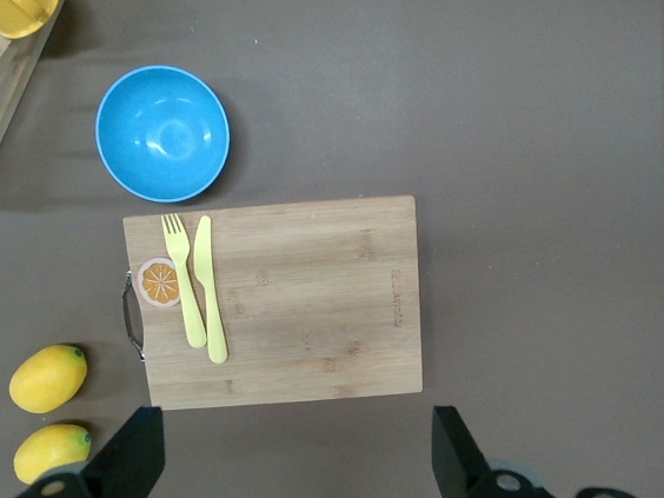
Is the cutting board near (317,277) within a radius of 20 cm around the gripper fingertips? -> No
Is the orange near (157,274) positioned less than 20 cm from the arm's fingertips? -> No
